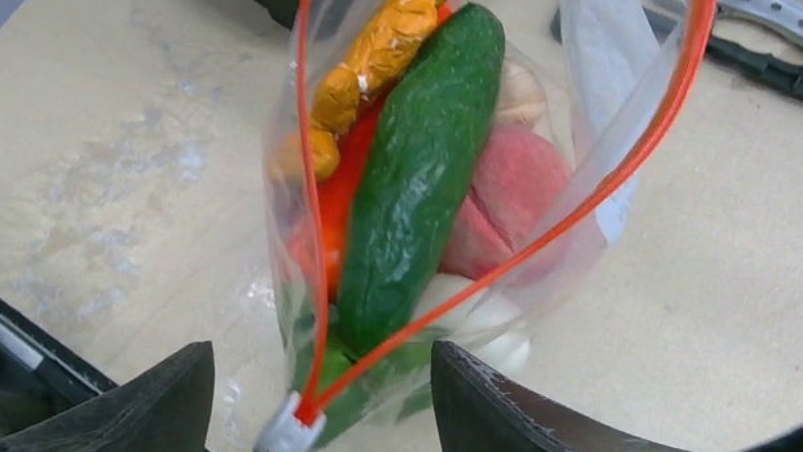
How far must the fingertips go to be at the green cucumber seen at <435, 116>?
Answer: The green cucumber seen at <435, 116> lies roughly 4.7 inches from the fingertips.
